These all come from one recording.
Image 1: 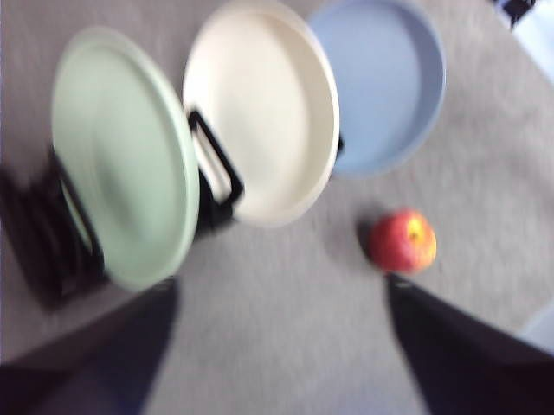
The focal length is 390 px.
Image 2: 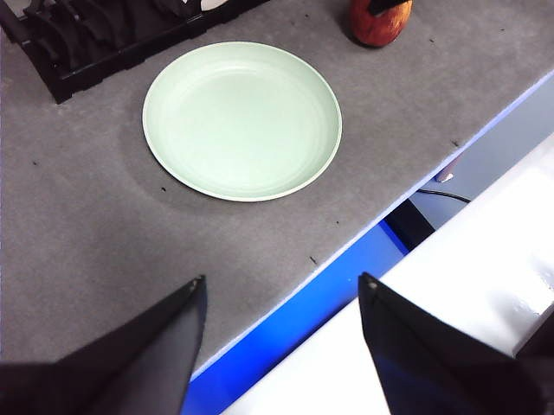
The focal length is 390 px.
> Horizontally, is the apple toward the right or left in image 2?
right
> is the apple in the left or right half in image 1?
right
